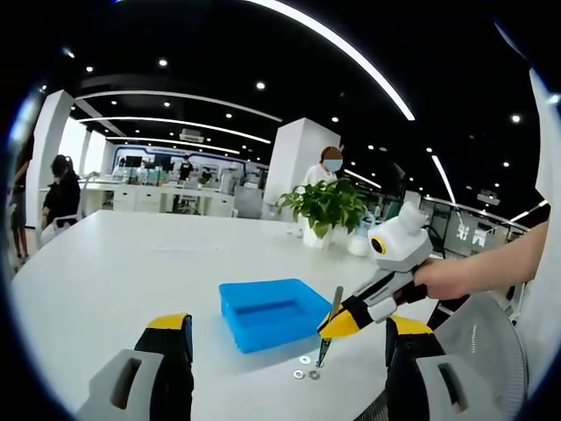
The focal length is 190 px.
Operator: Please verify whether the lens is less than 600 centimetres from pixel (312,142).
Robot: Yes.
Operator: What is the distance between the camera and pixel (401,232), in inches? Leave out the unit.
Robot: 7.8
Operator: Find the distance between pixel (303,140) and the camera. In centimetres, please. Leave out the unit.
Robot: 295.8
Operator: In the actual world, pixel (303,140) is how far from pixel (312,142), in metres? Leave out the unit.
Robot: 0.184
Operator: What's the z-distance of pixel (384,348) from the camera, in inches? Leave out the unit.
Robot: 9.8
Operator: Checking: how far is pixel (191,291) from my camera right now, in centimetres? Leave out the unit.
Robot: 32.2
